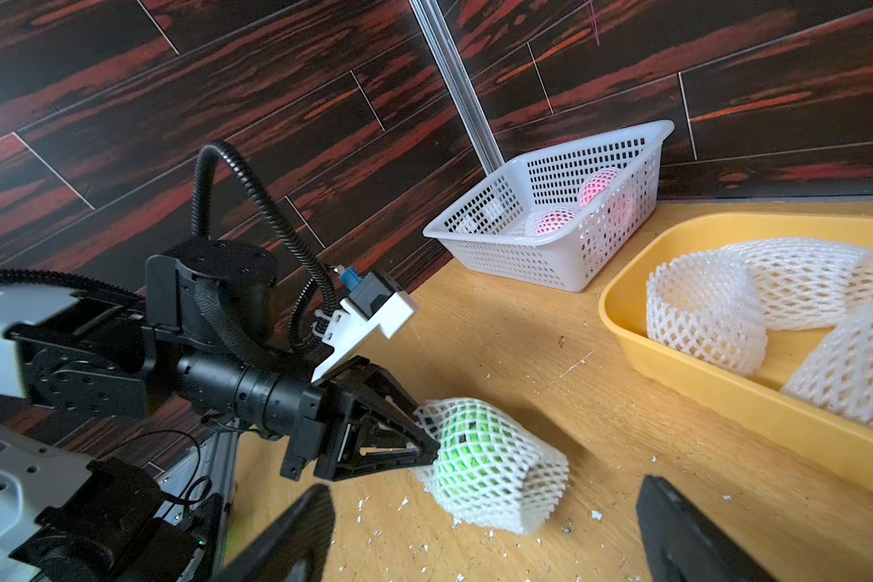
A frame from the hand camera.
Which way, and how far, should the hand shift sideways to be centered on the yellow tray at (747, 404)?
Taken left-right from the claw, the yellow tray at (747, 404) is located 162 millimetres right.

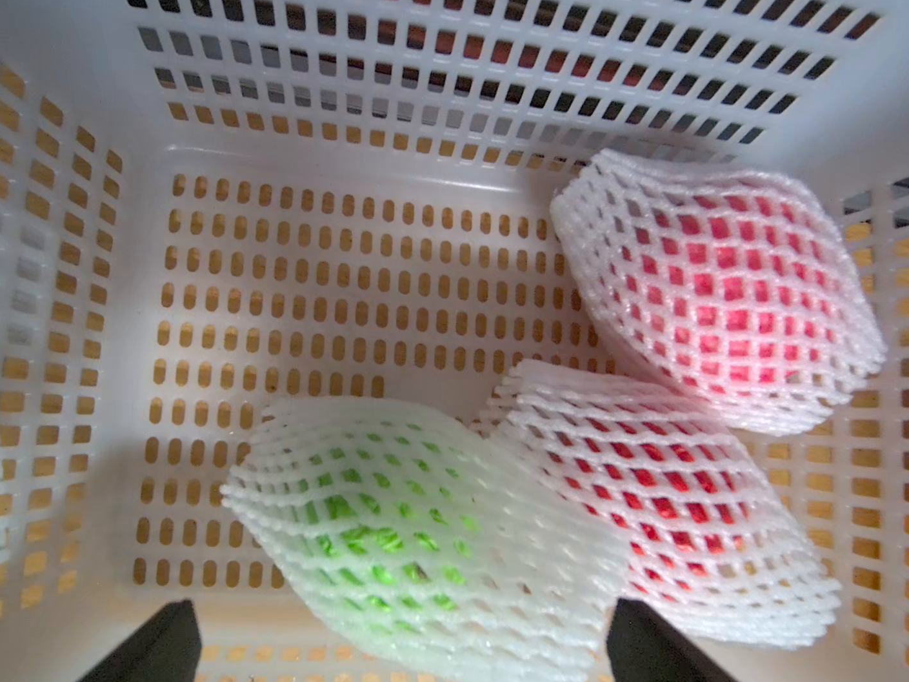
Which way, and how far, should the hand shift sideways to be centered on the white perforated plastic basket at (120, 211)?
Taken left-right from the claw, the white perforated plastic basket at (120, 211) is located 116 millimetres left.

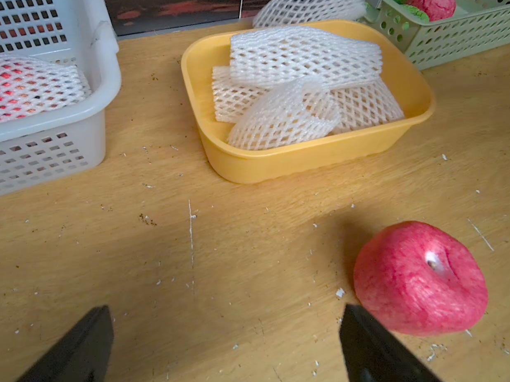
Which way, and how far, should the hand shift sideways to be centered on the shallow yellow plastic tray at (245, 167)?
Taken left-right from the claw, the shallow yellow plastic tray at (245, 167) is located 22 millimetres right.

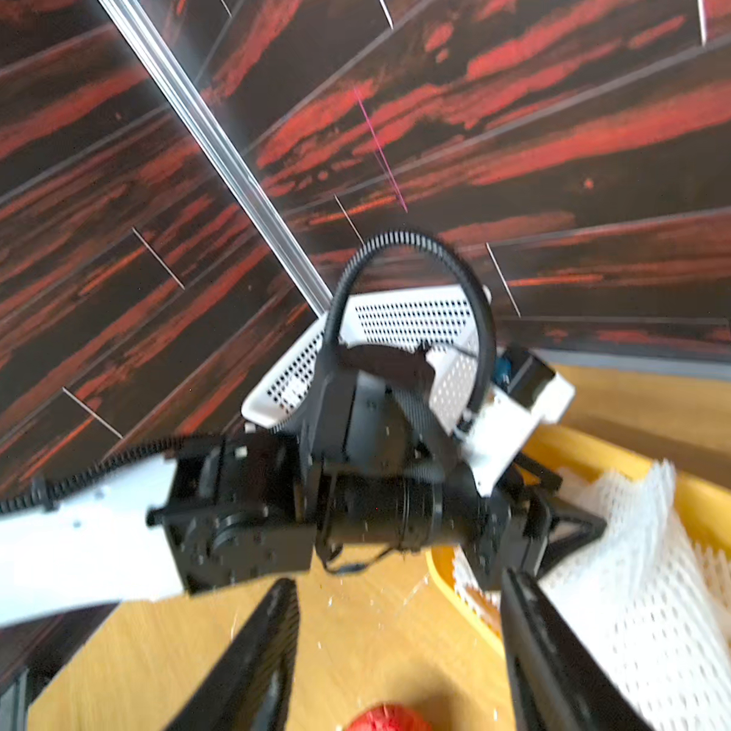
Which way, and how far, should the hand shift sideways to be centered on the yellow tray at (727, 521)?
Taken left-right from the claw, the yellow tray at (727, 521) is located 213 millimetres right.

